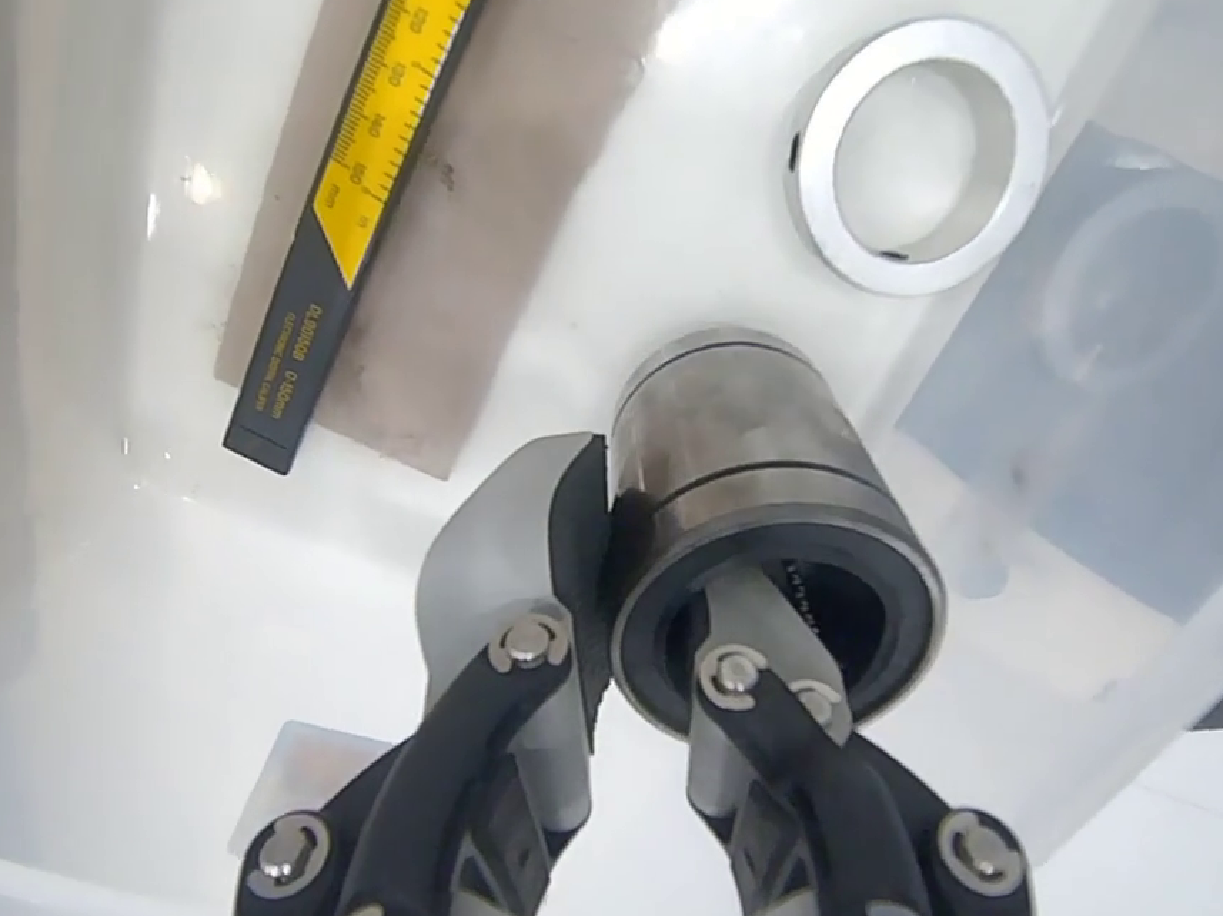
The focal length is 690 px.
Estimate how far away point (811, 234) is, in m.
0.137
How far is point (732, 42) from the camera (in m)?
0.131
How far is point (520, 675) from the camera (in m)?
0.091
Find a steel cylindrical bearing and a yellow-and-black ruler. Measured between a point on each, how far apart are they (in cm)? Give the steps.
Steel cylindrical bearing: at (778, 501), depth ≈ 10.9 cm
Yellow-and-black ruler: at (420, 42), depth ≈ 12.2 cm
Difference across the image ≈ 10.5 cm
Depth difference = 12.2 - 10.9 = 1.3 cm
Distance = √(difference across the image² + depth difference²) = √(10.5² + 1.3²) = 10.6 cm
